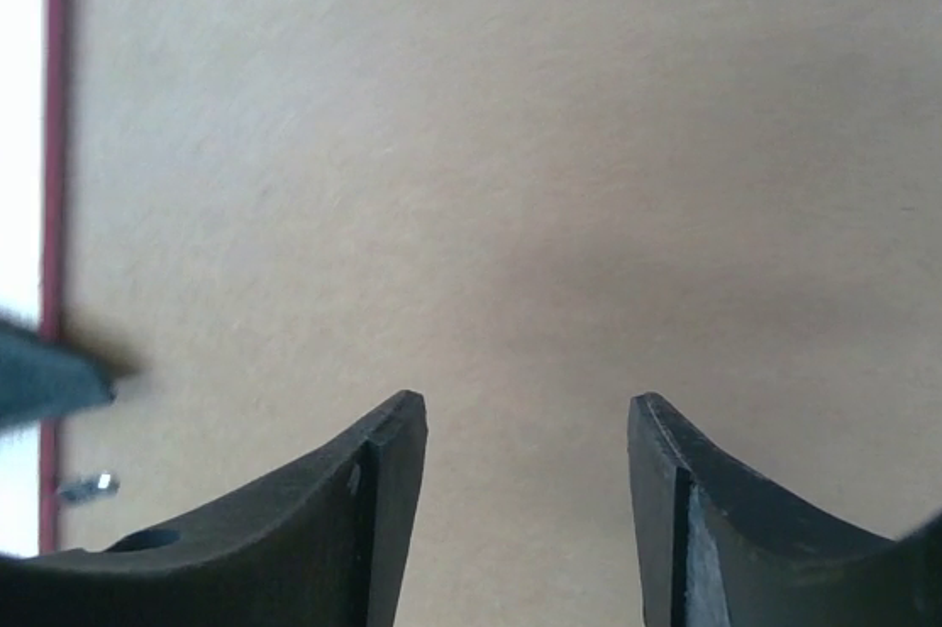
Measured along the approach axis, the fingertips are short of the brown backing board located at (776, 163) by 7 centimeters.
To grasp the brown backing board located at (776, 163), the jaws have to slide right.
